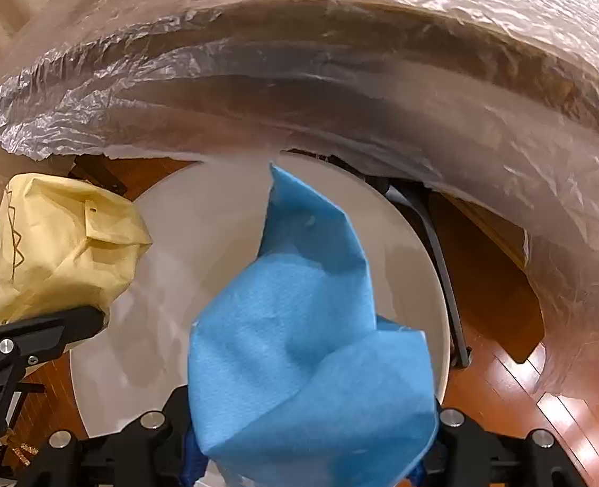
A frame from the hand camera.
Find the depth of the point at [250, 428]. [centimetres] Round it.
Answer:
Approximately 7 cm.
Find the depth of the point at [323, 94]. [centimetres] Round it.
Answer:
Approximately 7 cm.
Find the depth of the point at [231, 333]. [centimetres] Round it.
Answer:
Approximately 8 cm.
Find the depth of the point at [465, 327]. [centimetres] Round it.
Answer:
Approximately 82 cm.
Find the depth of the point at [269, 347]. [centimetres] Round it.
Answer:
Approximately 8 cm.
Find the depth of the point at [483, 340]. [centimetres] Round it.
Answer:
Approximately 80 cm.
